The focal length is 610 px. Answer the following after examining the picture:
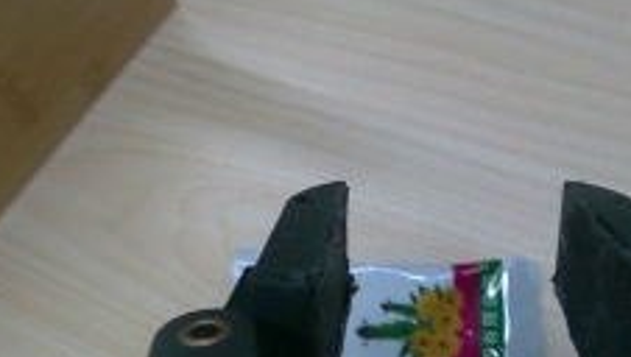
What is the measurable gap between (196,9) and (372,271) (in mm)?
133

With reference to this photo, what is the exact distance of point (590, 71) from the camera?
196 mm

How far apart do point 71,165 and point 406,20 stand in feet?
0.41

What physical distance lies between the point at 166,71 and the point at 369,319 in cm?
12.1

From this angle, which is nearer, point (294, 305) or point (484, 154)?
point (294, 305)

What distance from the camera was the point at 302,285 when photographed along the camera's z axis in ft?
0.24

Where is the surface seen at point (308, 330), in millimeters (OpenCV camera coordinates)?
(-1, 18, 73)

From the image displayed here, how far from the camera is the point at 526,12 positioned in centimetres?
21.5

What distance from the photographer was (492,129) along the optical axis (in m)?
0.19

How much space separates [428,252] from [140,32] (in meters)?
0.13

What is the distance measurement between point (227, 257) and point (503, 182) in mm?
85

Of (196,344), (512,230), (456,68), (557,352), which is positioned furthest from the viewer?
(456,68)

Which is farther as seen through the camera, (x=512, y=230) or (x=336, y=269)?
(x=512, y=230)

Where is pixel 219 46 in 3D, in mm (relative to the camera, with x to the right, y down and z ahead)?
(-34, -48, 227)

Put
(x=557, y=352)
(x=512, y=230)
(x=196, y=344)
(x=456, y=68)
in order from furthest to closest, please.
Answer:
(x=456, y=68)
(x=512, y=230)
(x=557, y=352)
(x=196, y=344)

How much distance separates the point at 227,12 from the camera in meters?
0.24

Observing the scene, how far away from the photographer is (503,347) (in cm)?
14.7

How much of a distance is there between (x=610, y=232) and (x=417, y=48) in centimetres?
14.7

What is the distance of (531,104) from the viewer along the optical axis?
192 millimetres

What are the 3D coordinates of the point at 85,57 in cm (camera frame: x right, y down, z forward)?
(-7.3, -3.9, 21.0)

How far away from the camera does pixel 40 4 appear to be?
0.19m

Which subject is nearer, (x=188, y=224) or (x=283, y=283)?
(x=283, y=283)

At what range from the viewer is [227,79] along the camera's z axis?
0.22 metres
